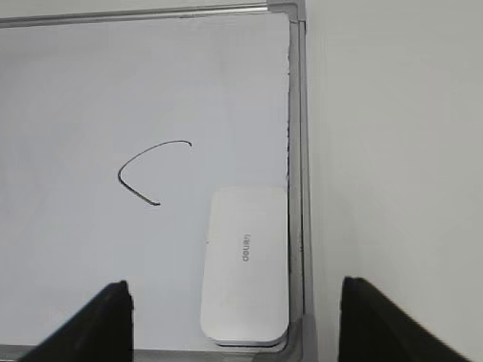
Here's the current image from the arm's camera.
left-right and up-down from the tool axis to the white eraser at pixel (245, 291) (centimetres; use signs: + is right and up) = (1.2, -12.5)
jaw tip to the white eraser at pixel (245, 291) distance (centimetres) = 23.2
